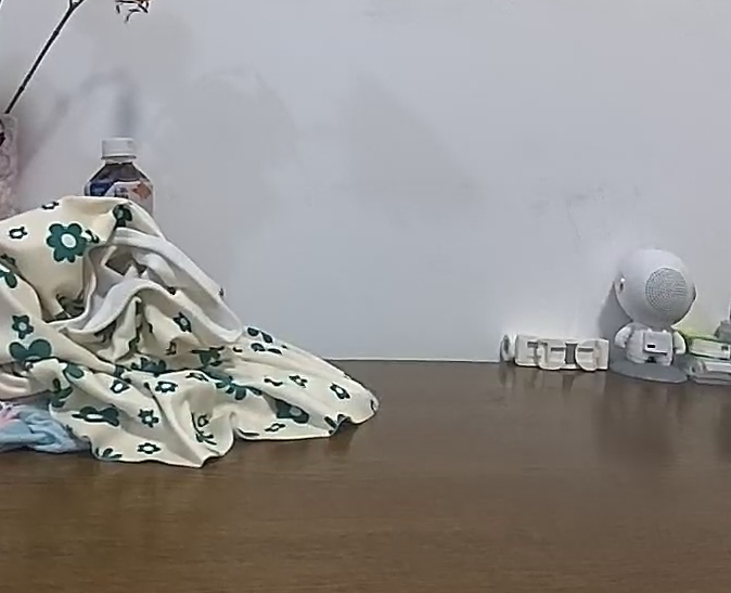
what depth is the floral garment at column 127, row 365 at
[cm] Return JSON.

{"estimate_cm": 50.0}

Pixel column 401, row 239 is how far from the camera, in cm? Return JSON.

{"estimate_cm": 81.2}

Can you see whether pixel column 387, row 477 or pixel column 375, row 130 is farther from the camera? Return JSON.

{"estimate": "pixel column 375, row 130"}

By what amount is pixel column 645, row 147 deeper than pixel column 169, row 376, in cm? Return JSON.

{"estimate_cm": 36.5}

How far is pixel column 561, row 288 from where the picture was taken, in cm? Return JSON.

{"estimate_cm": 84.3}

